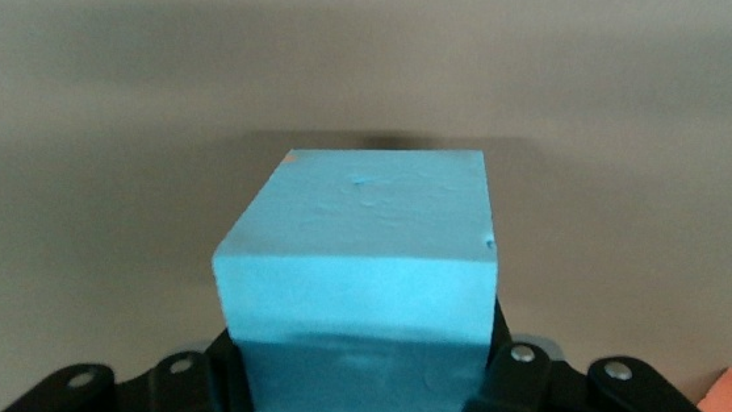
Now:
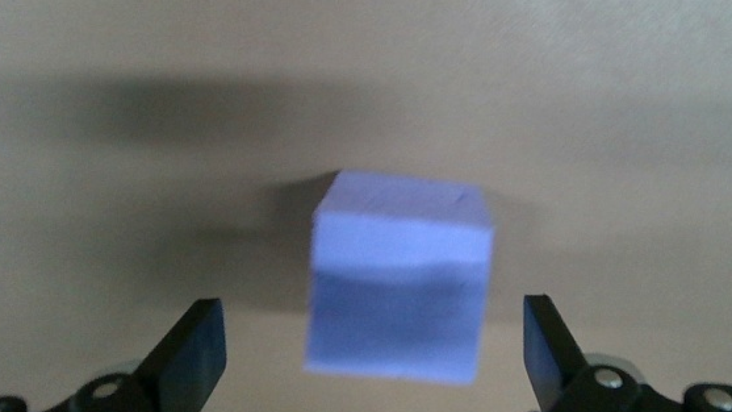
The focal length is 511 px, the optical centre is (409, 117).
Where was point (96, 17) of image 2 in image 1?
out of view
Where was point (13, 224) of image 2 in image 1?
out of view
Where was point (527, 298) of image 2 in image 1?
on the gripper
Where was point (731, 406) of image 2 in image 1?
on the gripper
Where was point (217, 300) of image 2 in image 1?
on the gripper
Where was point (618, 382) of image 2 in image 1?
on the gripper
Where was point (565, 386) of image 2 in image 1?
on the gripper
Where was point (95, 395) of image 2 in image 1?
on the gripper
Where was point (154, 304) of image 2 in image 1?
out of view
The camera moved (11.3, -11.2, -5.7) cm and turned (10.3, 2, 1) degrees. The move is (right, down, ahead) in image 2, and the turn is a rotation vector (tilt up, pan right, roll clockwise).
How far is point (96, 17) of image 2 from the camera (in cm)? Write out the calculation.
In image 1: out of view, so can't triangulate
Depth ≈ 21.9 cm
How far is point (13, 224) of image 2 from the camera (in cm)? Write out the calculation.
In image 1: out of view, so can't triangulate
Depth ≈ 23.2 cm
